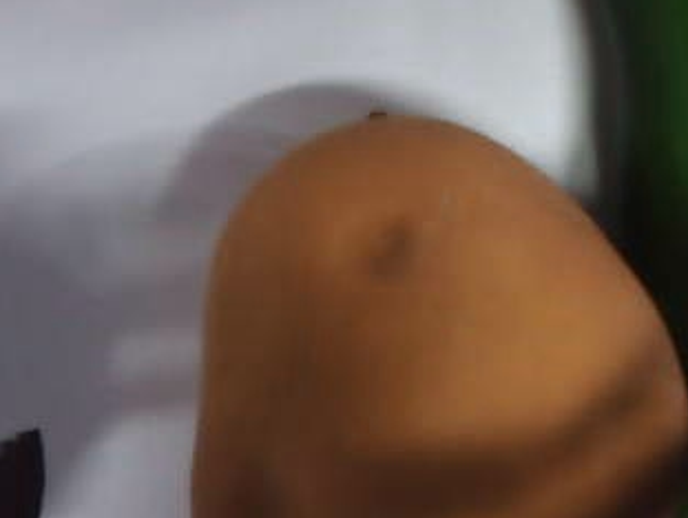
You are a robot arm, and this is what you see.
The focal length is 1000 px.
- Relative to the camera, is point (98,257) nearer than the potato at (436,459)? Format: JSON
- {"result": false}
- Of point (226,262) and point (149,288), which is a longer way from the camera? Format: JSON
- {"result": "point (149,288)"}
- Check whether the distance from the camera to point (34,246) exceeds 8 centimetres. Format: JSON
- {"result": true}
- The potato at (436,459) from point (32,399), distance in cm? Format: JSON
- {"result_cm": 8.5}
